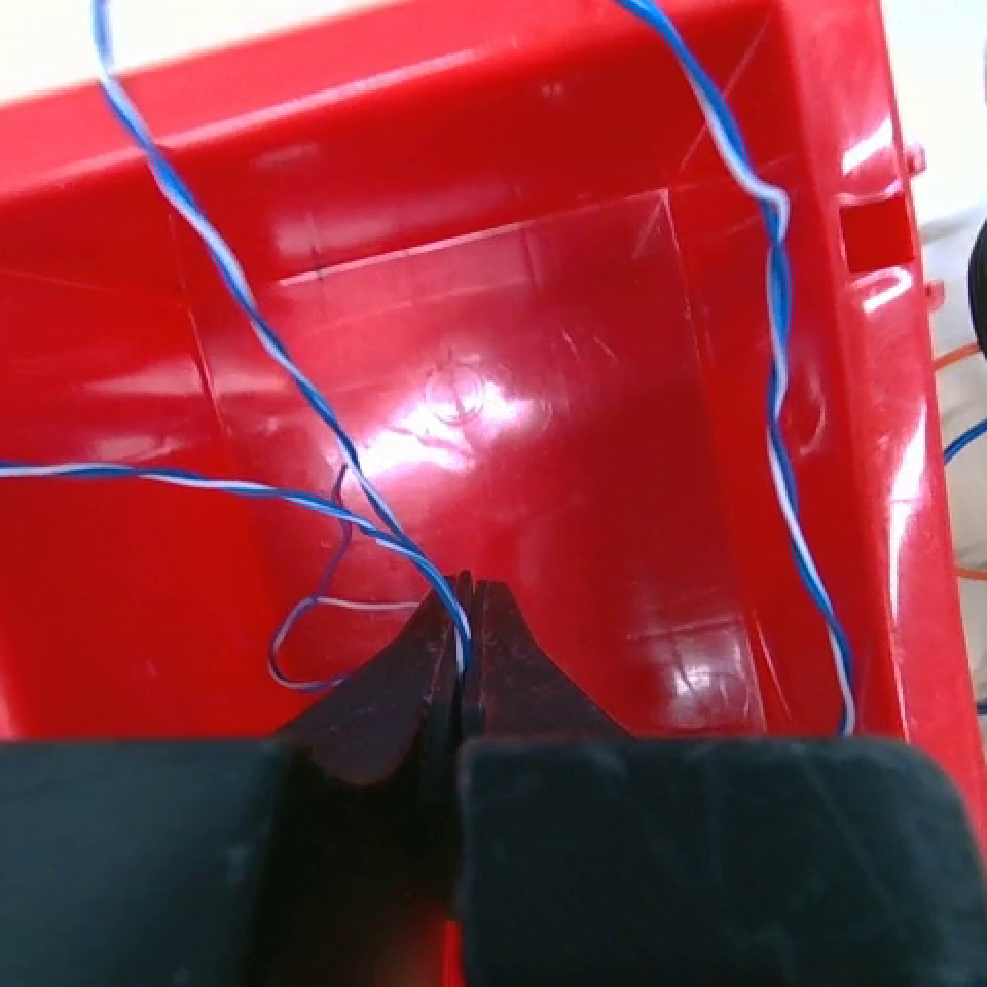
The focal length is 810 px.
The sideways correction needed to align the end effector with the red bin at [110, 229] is 4 cm to the left.
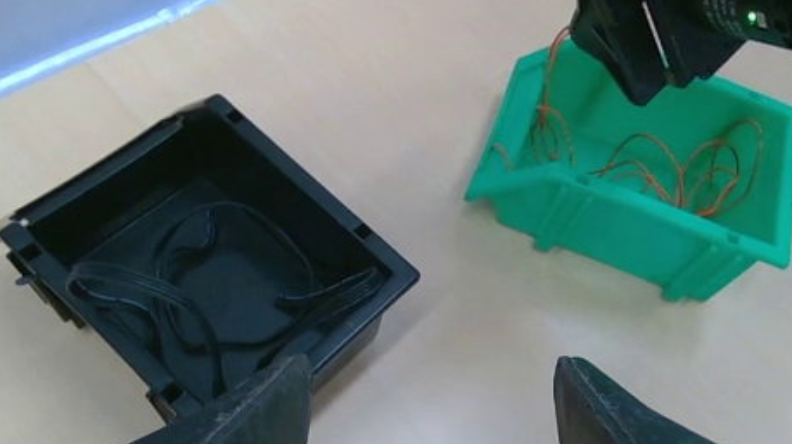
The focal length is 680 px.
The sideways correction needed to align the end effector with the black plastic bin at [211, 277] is 13 cm to the left.
